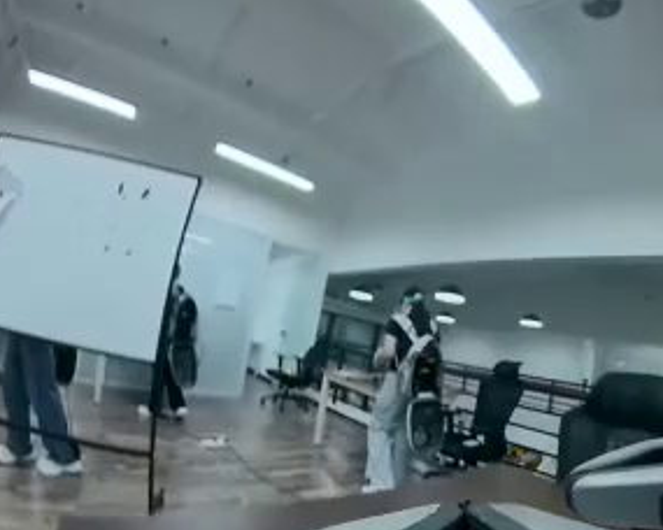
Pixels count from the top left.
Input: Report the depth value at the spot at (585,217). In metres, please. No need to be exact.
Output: Approx. 2.5 m
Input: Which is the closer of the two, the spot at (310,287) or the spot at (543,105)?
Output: The spot at (543,105)
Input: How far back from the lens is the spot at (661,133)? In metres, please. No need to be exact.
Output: Approx. 2.0 m
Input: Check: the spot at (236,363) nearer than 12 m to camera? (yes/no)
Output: Yes
